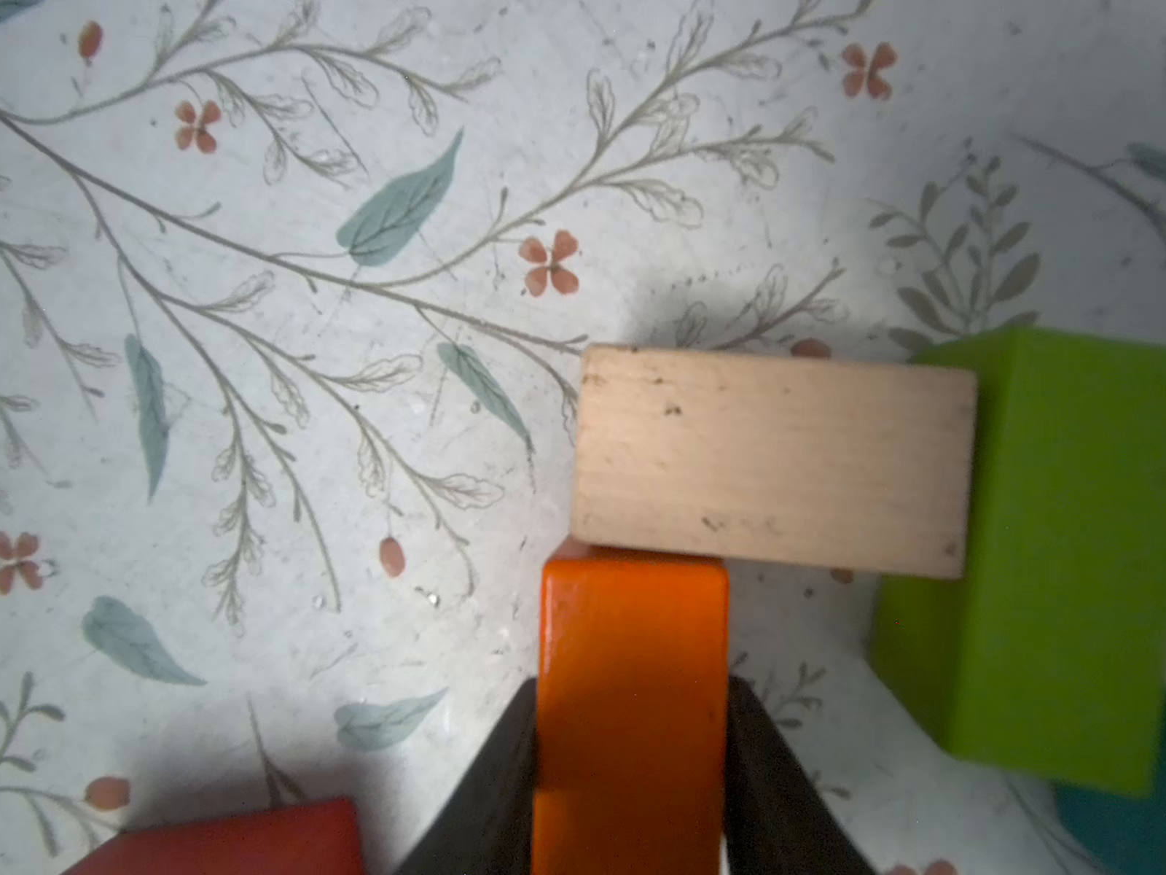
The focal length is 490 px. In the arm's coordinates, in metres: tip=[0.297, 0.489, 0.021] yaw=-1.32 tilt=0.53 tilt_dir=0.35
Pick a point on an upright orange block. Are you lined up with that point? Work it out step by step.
Upright orange block: at (632, 683)
Spot straight below the gripper: (641, 708)
Offset right in the image ≈ 0.000 m
Offset up in the image ≈ 0.012 m
Image right, in the arm's axes = (cos(yaw), sin(yaw)) = (cos(-1.32), sin(-1.32)) = (0.248, -0.969)
Image up, in the arm's axes = (-sin(yaw), cos(yaw)) = (0.969, 0.248)
Move = offset right × image right + offset up × image up = 0.000 × (0.248, -0.969) + 0.012 × (0.969, 0.248) = (0.012, 0.003) m
Target = tip + move = (0.297, 0.489) + (0.012, 0.003) = (0.309, 0.492) m
Length of the move = √(0.012² + 0.003²) = 0.012 m
Lined up (within 0.02 m)? 0.012 < 0.02, so yes
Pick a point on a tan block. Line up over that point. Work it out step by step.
Tan block: at (771, 457)
Spot straight below the gripper: (641, 708)
Offset right in the image ≈ 0.021 m
Offset up in the image ≈ 0.045 m
Image right, in the arm's axes = (cos(yaw), sin(yaw)) = (cos(-1.32), sin(-1.32)) = (0.248, -0.969)
Image up, in the arm's axes = (-sin(yaw), cos(yaw)) = (0.969, 0.248)
Move = offset right × image right + offset up × image up = 0.021 × (0.248, -0.969) + 0.045 × (0.969, 0.248) = (0.049, -0.009) m
Target = tip + move = (0.297, 0.489) + (0.049, -0.009) = (0.346, 0.480) m
Length of the move = √(0.049² + (-0.009)²) = 0.050 m
Already lined up (within 0.02 m)? 0.050 ≥ 0.02, so no
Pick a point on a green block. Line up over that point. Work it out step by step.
Green block: at (1044, 552)
Spot straight below the gripper: (641, 708)
Offset right in the image ≈ 0.060 m
Offset up in the image ≈ 0.032 m
Image right, in the arm's axes = (cos(yaw), sin(yaw)) = (cos(-1.32), sin(-1.32)) = (0.248, -0.969)
Image up, in the arm's axes = (-sin(yaw), cos(yaw)) = (0.969, 0.248)
Move = offset right × image right + offset up × image up = 0.060 × (0.248, -0.969) + 0.032 × (0.969, 0.248) = (0.046, -0.050) m
Target = tip + move = (0.297, 0.489) + (0.046, -0.050) = (0.343, 0.439) m
Length of the move = √(0.046² + (-0.050)²) = 0.068 m
Already lined up (within 0.02 m)? 0.068 ≥ 0.02, so no
